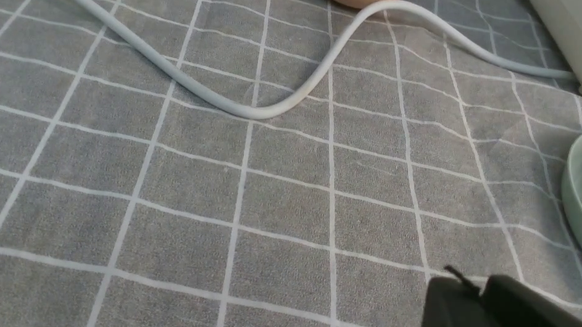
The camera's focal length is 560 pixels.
From the lens, the spot at pixel x=179, y=239 is about 235 mm away.
The camera is separated from the spot at pixel x=359, y=115 by 351 mm.
The distance between the camera and the spot at pixel x=328, y=102 comes out to 348 mm.
The estimated distance from the spot at pixel x=359, y=115 to the spot at pixel x=328, y=102 is 21 mm.
The distance between the lens and the spot at pixel x=146, y=60 is 308 mm.
